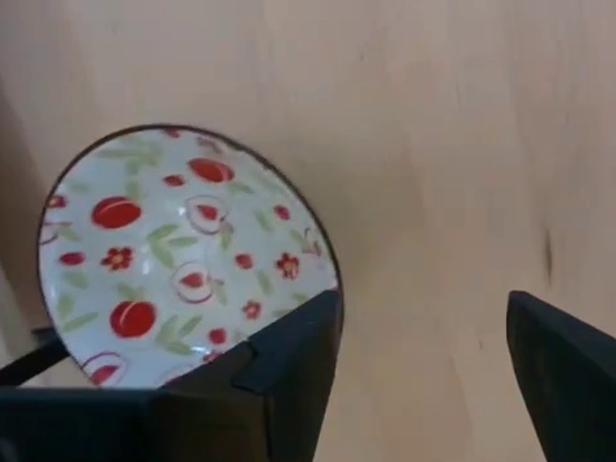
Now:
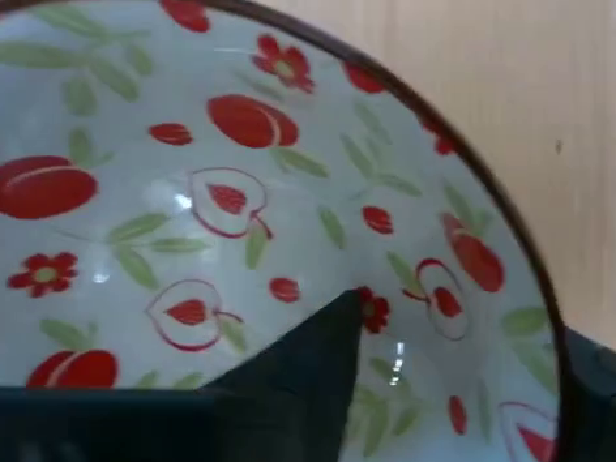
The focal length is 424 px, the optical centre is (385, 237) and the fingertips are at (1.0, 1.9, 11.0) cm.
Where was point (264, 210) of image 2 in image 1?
[227, 216]
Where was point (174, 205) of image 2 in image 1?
[180, 218]
